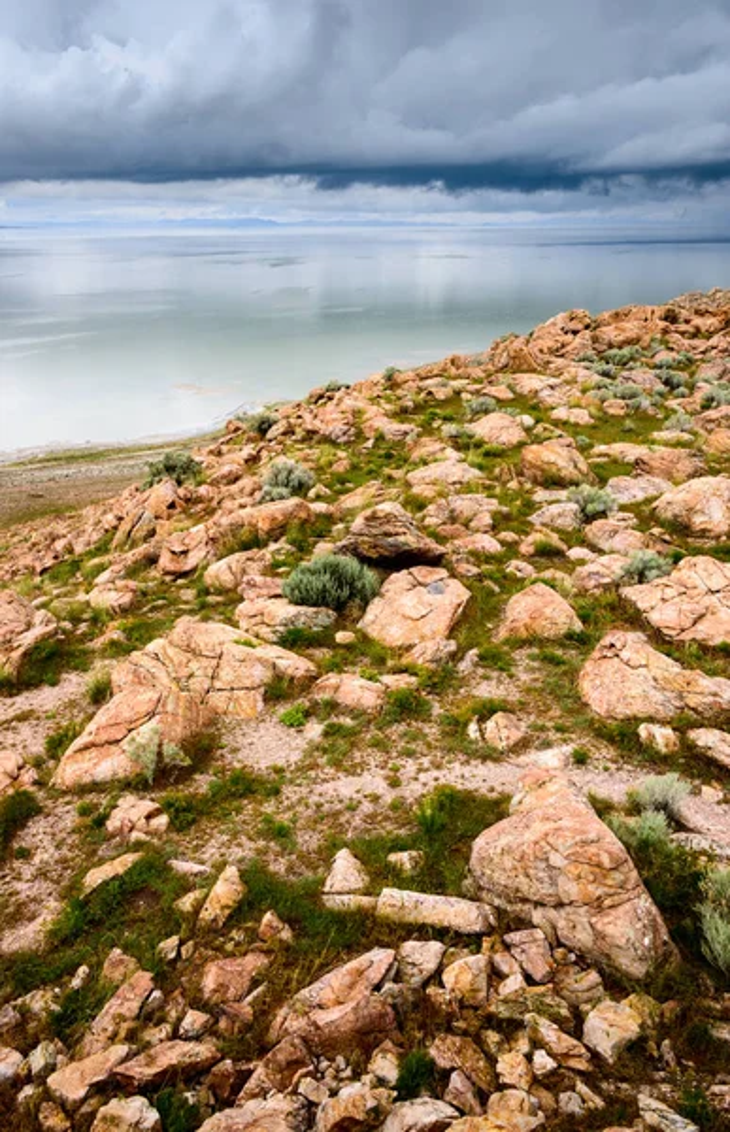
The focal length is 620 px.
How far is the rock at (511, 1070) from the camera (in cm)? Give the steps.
Edges: (514, 1050), (514, 1088)
Real size ≈ 29.7 cm
Apparent size = 1088 - 1050 = 38 px
Depth = focal length · real size / apparent size = 620 · 29.7 / 38 = 484.6 cm
